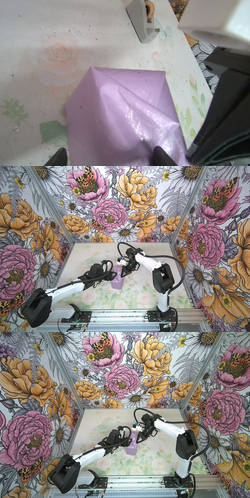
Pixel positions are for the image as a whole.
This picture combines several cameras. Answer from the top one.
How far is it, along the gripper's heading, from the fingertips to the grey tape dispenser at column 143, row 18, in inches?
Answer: 12.4
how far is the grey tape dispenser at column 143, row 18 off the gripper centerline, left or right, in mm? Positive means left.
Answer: -95
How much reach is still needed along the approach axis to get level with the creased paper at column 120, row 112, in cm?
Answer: 1.1
